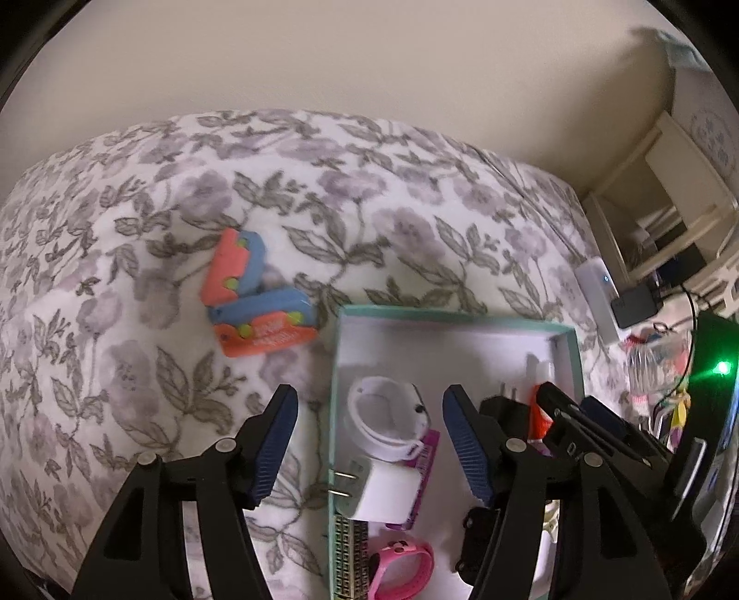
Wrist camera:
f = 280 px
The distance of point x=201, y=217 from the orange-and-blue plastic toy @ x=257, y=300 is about 13.2cm.
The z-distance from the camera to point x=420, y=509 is 17.6cm.
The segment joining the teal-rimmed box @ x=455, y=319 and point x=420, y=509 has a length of 15.1cm.
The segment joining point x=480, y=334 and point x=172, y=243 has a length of 29.6cm.
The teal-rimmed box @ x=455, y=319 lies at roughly 21.5cm from the camera.
